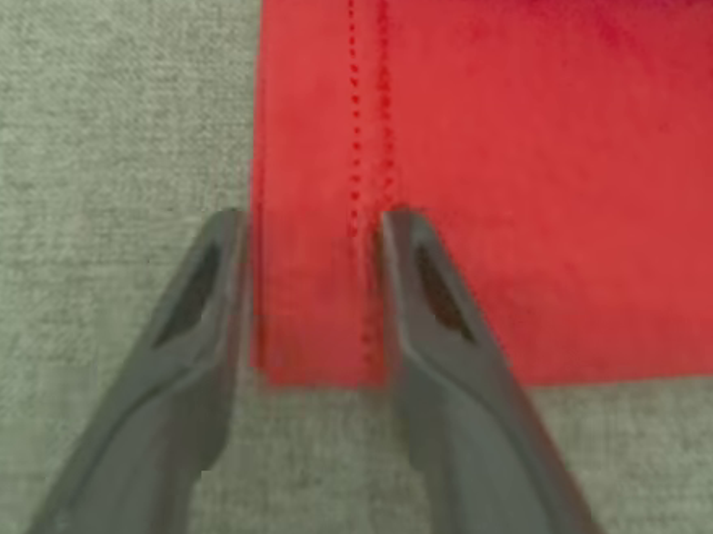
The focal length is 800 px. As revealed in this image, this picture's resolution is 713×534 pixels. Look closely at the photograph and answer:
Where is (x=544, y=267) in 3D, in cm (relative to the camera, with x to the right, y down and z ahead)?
(2.4, 0.0, 10.6)

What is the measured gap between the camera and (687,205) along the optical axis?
109 millimetres

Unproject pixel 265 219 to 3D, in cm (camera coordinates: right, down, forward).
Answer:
(-1.2, -0.6, 10.5)

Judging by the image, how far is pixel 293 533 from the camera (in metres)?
0.097

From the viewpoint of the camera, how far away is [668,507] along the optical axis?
0.099 metres

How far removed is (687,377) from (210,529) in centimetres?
6.1

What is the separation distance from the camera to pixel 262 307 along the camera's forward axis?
0.102 meters

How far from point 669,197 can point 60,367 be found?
0.082m

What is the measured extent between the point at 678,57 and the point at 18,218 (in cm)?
9.5

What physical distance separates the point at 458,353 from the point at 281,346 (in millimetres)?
29

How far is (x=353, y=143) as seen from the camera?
0.355 ft

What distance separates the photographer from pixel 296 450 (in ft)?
0.324

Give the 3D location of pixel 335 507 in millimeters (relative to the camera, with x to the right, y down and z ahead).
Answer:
(-3, 28, 97)

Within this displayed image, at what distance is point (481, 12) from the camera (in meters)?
0.114

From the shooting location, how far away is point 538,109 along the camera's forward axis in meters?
0.111

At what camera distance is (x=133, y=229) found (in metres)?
0.106

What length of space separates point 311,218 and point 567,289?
3.4cm

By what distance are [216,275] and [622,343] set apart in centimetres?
5.2
